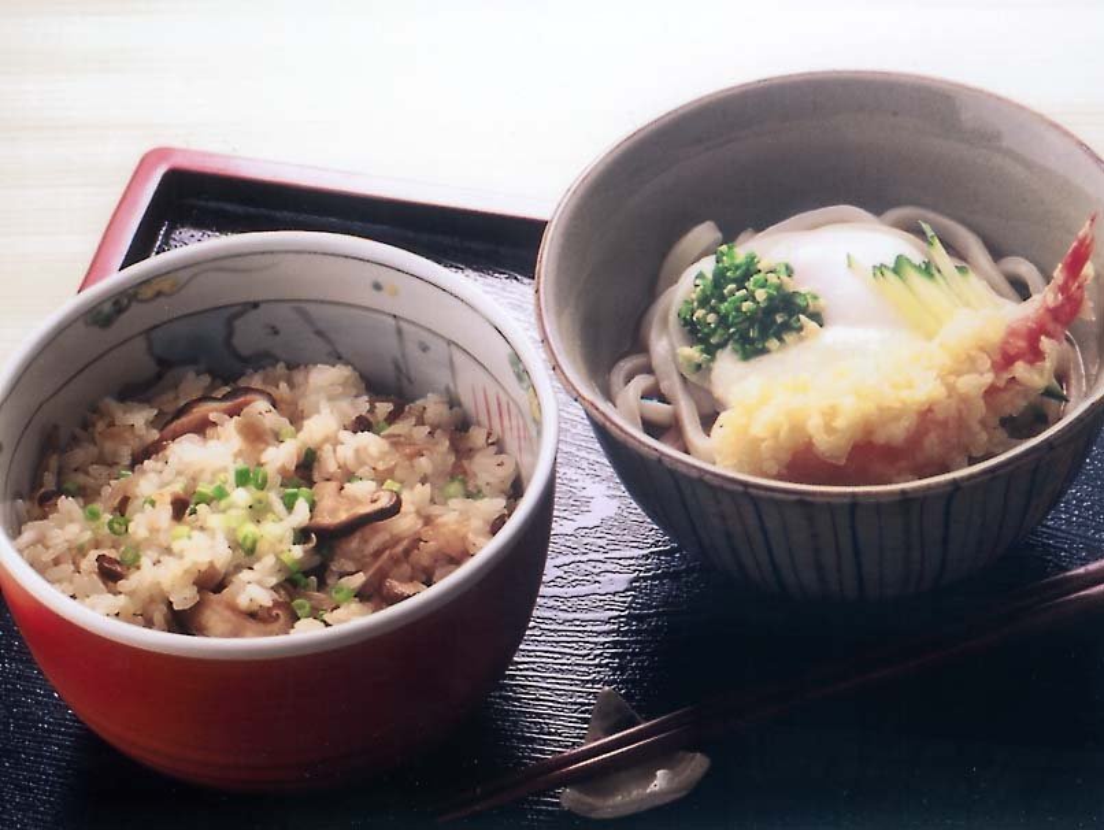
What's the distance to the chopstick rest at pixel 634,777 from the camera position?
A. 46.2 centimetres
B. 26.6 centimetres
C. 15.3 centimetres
A.
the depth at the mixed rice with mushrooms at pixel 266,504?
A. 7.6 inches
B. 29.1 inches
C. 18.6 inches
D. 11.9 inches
C.
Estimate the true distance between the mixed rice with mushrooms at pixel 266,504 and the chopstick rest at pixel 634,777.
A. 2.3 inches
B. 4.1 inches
B.
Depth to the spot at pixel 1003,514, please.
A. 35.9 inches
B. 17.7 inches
B.
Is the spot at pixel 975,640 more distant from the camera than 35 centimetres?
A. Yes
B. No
A.
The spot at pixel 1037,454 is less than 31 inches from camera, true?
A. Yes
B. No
A.
